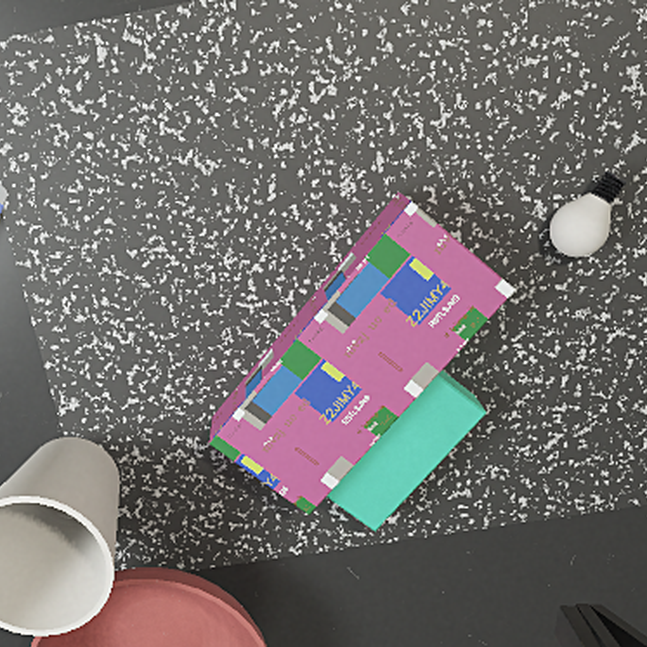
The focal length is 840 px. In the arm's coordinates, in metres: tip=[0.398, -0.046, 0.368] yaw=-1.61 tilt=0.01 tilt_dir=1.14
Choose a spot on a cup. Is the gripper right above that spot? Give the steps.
Cup: at (44, 545)
Going straight down, the gripper lands at: (251, 219)
Gap right in the picture ~ -0.106 m
Gap up in the picture ~ -0.168 m
Picture right, in the arm's axes = (cos(yaw), sin(yaw)) = (cos(-1.61), sin(-1.61)) = (-0.039, -0.999)
Picture up, in the arm's axes = (-sin(yaw), cos(yaw)) = (0.999, -0.039)
Move = gap right * picture right + gap up * picture up = -0.106 * (-0.039, -0.999) + (-0.168) * (0.999, -0.039) = (-0.164, 0.112) m
Goal = tip + move = (0.398, -0.046) + (-0.164, 0.112) = (0.234, 0.066) m
Length of the move = sqrt((-0.164)**2 + 0.112**2) = 0.199 m
Lined up (within 0.02 m)? 0.199 >= 0.02, so no
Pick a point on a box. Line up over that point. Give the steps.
Box: at (358, 354)
Going straight down, the gripper lands at: (251, 219)
Gap right in the picture ~ 0.052 m
Gap up in the picture ~ -0.057 m
Picture right, in the arm's axes = (cos(yaw), sin(yaw)) = (cos(-1.61), sin(-1.61)) = (-0.039, -0.999)
Picture up, in the arm's axes = (-sin(yaw), cos(yaw)) = (0.999, -0.039)
Move = gap right * picture right + gap up * picture up = 0.052 * (-0.039, -0.999) + (-0.057) * (0.999, -0.039) = (-0.059, -0.050) m
Goal = tip + move = (0.398, -0.046) + (-0.059, -0.050) = (0.339, -0.096) m
Length of the move = sqrt((-0.059)**2 + (-0.050)**2) = 0.077 m
Lined up already (within 0.02 m)? 0.077 >= 0.02, so no
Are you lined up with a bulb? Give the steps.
Bulb: at (585, 219)
Going straight down, the gripper lands at: (251, 219)
Gap right in the picture ~ 0.155 m
Gap up in the picture ~ 0.007 m
Picture right, in the arm's axes = (cos(yaw), sin(yaw)) = (cos(-1.61), sin(-1.61)) = (-0.039, -0.999)
Picture up, in the arm's axes = (-sin(yaw), cos(yaw)) = (0.999, -0.039)
Move = gap right * picture right + gap up * picture up = 0.155 * (-0.039, -0.999) + 0.007 * (0.999, -0.039) = (0.001, -0.155) m
Goal = tip + move = (0.398, -0.046) + (0.001, -0.155) = (0.399, -0.201) m
Length of the move = sqrt(0.001**2 + (-0.155)**2) = 0.155 m
Lined up (within 0.02 m)? 0.155 >= 0.02, so no
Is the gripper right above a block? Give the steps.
Block: at (408, 451)
Going straight down, the gripper lands at: (251, 219)
Gap right in the picture ~ 0.083 m
Gap up in the picture ~ -0.111 m
Picture right, in the arm's axes = (cos(yaw), sin(yaw)) = (cos(-1.61), sin(-1.61)) = (-0.039, -0.999)
Picture up, in the arm's axes = (-sin(yaw), cos(yaw)) = (0.999, -0.039)
Move = gap right * picture right + gap up * picture up = 0.083 * (-0.039, -0.999) + (-0.111) * (0.999, -0.039) = (-0.114, -0.079) m
Goal = tip + move = (0.398, -0.046) + (-0.114, -0.079) = (0.284, -0.125) m
Length of the move = sqrt((-0.114)**2 + (-0.079)**2) = 0.139 m
Lined up (within 0.02 m)? 0.139 >= 0.02, so no
